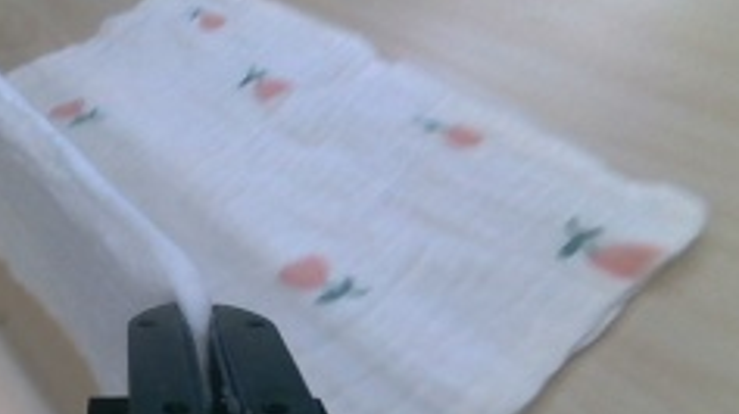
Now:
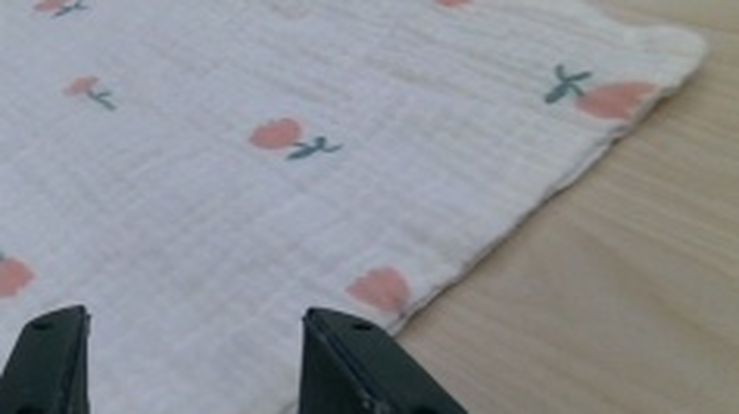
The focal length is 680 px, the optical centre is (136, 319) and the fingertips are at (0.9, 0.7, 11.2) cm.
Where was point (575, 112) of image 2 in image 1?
[590, 270]
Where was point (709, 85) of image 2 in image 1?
[712, 249]
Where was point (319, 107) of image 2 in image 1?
[344, 246]
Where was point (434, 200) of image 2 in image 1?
[464, 356]
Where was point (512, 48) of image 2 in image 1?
[526, 197]
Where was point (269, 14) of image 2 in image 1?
[287, 140]
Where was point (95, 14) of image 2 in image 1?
[111, 125]
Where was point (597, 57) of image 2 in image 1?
[606, 213]
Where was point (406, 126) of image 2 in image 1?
[430, 273]
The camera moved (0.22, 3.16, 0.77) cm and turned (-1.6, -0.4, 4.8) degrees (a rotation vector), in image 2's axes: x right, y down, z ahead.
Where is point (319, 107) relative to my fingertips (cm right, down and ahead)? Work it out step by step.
Match in image 1: (344, 246)
Lens distortion: small
Without the rotation = (344, 246) rotated by (1.6, 0.4, -4.8) degrees = (342, 209)
Shift in y = 209 - 107 = 102 px
Pixels from centre = 209 - 319 = -110 px
Depth = (focal length * move down - pixels from centre * move ahead) / shift = (680 * 3.16 - (-110) * 0.77) / 102 = (2148.8 - (-84.7)) / 102 = 2233.5 / 102 = 21.9 cm
Right of the camera = (x - centre x) * depth / focal length = (319 - 136) * 21.9 / 680 = 5.9 cm
Down from the camera = (y - centre y) * depth / focal length = (107 - 319) * 21.9 / 680 = -6.8 cm
From the fingertips = (right, down, depth) - fingertips = (5.9, -6.8, 21.9) - (0.9, 0.7, 11.2) = (5.0, -7.5, 10.7) cm
Is that point where the fingertips would close? no
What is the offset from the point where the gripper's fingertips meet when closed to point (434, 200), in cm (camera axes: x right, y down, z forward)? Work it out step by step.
Match in image 1: (464, 356)
Lens distortion: small
Without the rotation = (464, 356) rotated by (1.6, 0.4, -4.8) degrees = (471, 309)
Shift in y = 309 - 200 = 109 px
Pixels from centre = 309 - 319 = -10 px
Depth = (focal length * move down - pixels from centre * move ahead) / shift = (680 * 3.16 - (-10) * 0.77) / 109 = (2148.8 - (-7.7)) / 109 = 2156.5 / 109 = 19.8 cm
Right of the camera = (x - centre x) * depth / focal length = (434 - 136) * 19.8 / 680 = 8.7 cm
Down from the camera = (y - centre y) * depth / focal length = (200 - 319) * 19.8 / 680 = -3.5 cm
From the fingertips = (right, down, depth) - fingertips = (8.7, -3.5, 19.8) - (0.9, 0.7, 11.2) = (7.8, -4.2, 8.6) cm
Is that point where the fingertips would close? no
